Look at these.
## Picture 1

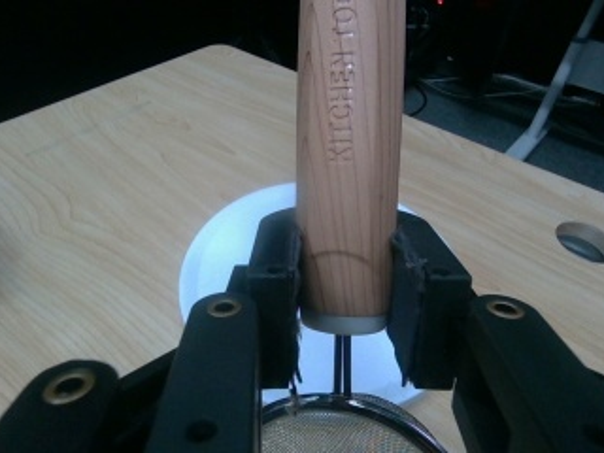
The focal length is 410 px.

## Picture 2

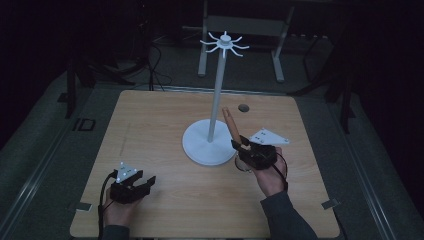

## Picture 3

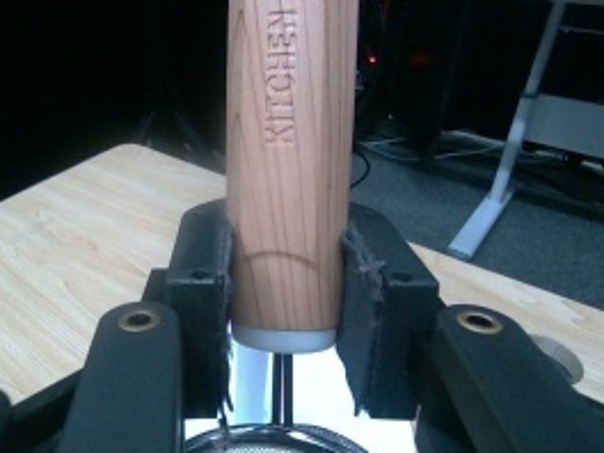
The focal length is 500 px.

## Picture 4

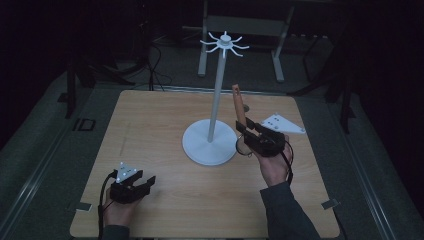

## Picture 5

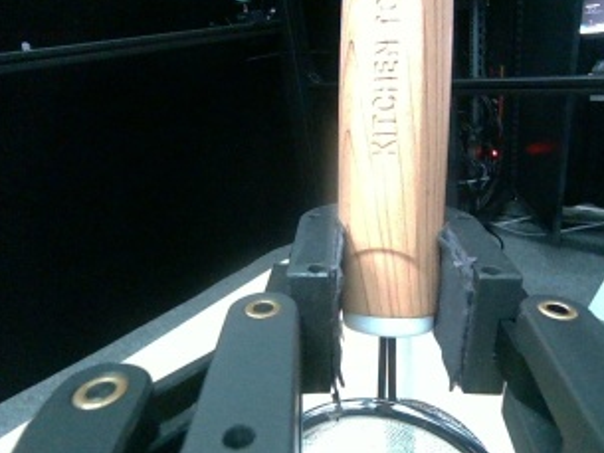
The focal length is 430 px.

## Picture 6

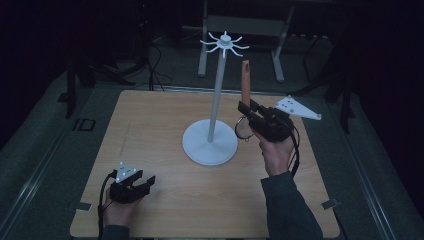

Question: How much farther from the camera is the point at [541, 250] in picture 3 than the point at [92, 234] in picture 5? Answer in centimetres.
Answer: 39.5 cm.

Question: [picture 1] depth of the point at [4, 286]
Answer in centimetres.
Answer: 29.9 cm.

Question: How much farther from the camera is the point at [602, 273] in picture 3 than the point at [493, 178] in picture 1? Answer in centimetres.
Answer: 104.1 cm.

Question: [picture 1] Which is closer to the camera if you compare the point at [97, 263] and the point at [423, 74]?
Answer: The point at [97, 263].

